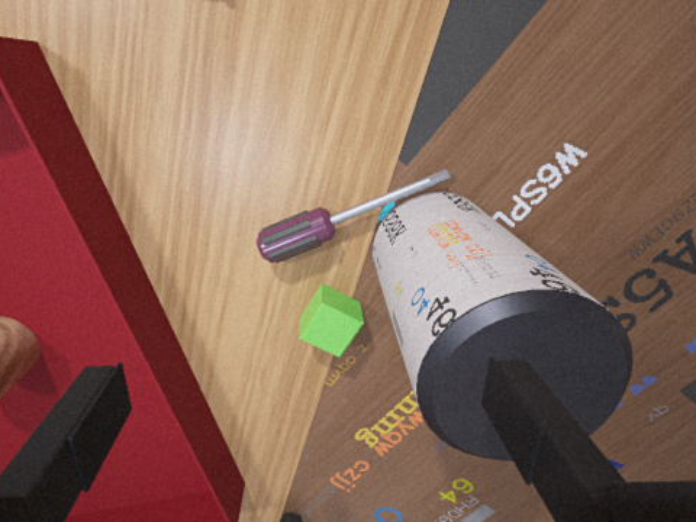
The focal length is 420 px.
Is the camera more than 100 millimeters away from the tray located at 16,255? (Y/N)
Y.
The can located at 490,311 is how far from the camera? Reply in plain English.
124 millimeters, roughly.
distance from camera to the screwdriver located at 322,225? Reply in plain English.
The depth is 214 millimeters.
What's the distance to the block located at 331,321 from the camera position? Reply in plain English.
Approximately 229 millimeters.
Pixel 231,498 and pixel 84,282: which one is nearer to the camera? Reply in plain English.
Pixel 84,282 is nearer the lens.
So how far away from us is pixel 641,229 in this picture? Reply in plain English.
I'd say 251 millimeters.
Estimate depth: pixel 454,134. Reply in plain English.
Its depth is about 221 millimeters.
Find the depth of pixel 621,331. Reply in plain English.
Somewhere near 130 millimeters.
